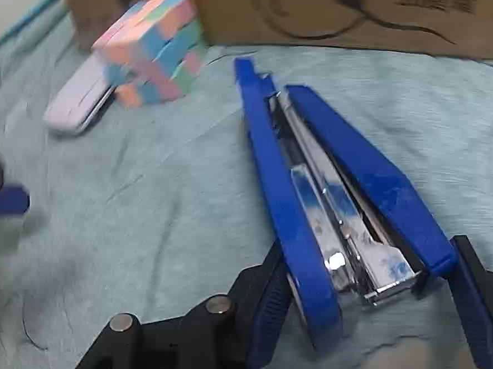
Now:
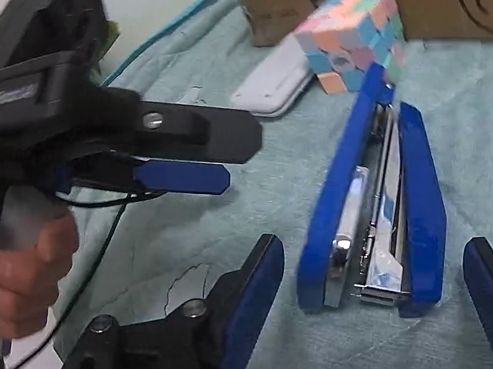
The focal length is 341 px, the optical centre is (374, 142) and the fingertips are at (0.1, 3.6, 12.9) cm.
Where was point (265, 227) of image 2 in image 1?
[65, 254]
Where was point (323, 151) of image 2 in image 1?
[113, 172]
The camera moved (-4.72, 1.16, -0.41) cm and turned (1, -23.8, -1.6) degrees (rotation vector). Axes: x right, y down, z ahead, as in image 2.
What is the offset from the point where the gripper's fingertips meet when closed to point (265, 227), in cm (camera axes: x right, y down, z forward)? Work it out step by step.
In image 1: (65, 254)
Lens distortion: too large to triangulate
Depth by eye: about 18.3 cm
Right of the camera: about -6.2 cm
Down from the camera: about 4.8 cm
From the fingertips = (right, down, depth) - fingertips = (-6.2, 4.8, 18.3) - (0.1, 3.6, 12.9) = (-6.3, 1.2, 5.4) cm
If I closed now, would that point be between the fingertips? no
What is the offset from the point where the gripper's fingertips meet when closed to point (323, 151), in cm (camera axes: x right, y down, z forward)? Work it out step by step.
In image 1: (113, 172)
Lens distortion: too large to triangulate
Depth by eye: about 21.1 cm
Right of the camera = (x - centre x) * depth / focal length = (323 - 374) * 21.1 / 341 = -3.2 cm
Down from the camera = (y - centre y) * depth / focal length = (151 - 142) * 21.1 / 341 = 0.6 cm
From the fingertips = (right, down, depth) - fingertips = (-3.2, 0.6, 21.1) - (0.1, 3.6, 12.9) = (-3.3, -3.0, 8.2) cm
If I closed now, would that point be between the fingertips? no
